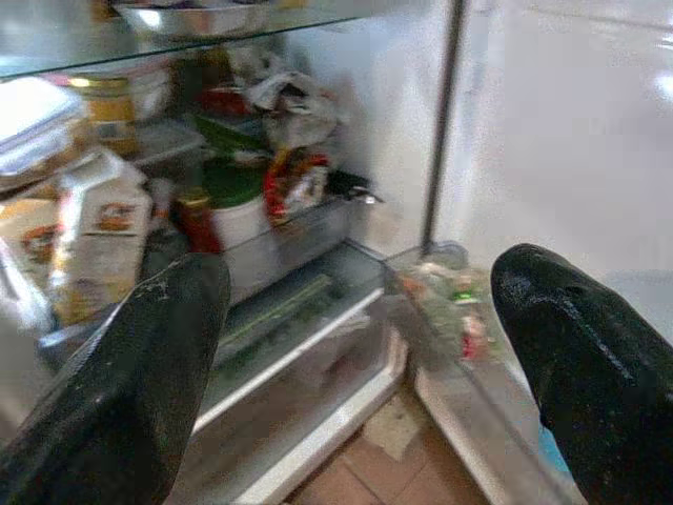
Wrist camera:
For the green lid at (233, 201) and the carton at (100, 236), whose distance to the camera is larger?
the green lid
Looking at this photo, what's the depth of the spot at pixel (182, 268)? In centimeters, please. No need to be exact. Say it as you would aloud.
eight centimetres
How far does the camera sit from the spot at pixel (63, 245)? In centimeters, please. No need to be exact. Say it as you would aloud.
forty-six centimetres
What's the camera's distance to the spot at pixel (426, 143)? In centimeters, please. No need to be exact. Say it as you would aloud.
fifty-nine centimetres
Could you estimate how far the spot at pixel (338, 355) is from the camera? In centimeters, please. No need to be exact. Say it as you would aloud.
seventy-one centimetres
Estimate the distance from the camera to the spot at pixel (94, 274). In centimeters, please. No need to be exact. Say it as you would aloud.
forty-eight centimetres
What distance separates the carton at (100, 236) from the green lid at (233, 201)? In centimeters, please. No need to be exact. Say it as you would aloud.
eighteen centimetres
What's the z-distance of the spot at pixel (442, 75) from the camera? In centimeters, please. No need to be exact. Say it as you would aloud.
fifty-three centimetres
